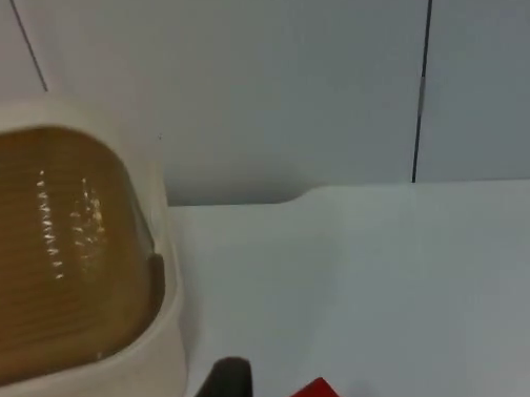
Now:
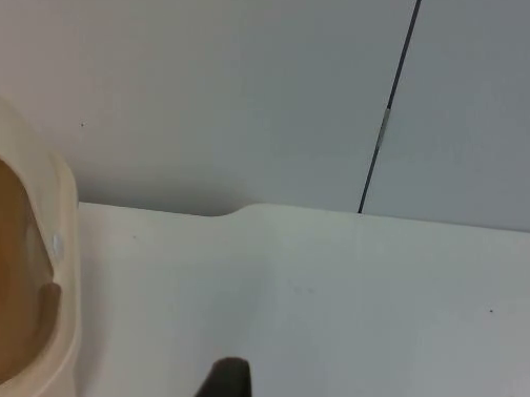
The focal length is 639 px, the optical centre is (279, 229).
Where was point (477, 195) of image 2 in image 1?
[522, 148]
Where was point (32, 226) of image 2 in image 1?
[134, 204]
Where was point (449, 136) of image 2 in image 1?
[484, 94]
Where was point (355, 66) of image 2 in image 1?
[388, 43]
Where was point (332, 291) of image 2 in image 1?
[397, 252]
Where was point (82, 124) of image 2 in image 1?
[158, 136]
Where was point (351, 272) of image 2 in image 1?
[412, 234]
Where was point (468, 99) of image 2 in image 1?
[496, 57]
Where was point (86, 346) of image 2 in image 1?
[187, 320]
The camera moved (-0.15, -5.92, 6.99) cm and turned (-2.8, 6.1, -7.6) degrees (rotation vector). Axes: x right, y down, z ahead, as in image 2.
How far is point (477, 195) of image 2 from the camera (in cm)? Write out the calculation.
In image 1: (522, 148)
Lens distortion: small
Without the rotation = (522, 148) rotated by (2.8, -6.1, 7.6) degrees = (459, 147)
Disparity in y = 147 − 195 = -48 px
Pixels from centre = 147 − 229 = -82 px
Depth = (focal length × move down − pixels from centre × move ahead) / disparity = (639 × (-5.92) − (-82) × 6.99) / (-48) = (-3782.88 − (-573.18)) / (-48) = -3209.7 / (-48) = 66.9 cm
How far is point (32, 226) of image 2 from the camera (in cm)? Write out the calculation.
In image 1: (134, 204)
Lens distortion: small
Without the rotation = (134, 204) rotated by (2.8, -6.1, 7.6) degrees = (67, 147)
Disparity in y = 147 − 226 = -79 px
Pixels from centre = 147 − 229 = -82 px
Depth = (focal length × move down − pixels from centre × move ahead) / disparity = (639 × (-5.92) − (-82) × 6.99) / (-79) = (-3782.88 − (-573.18)) / (-79) = -3209.7 / (-79) = 40.6 cm
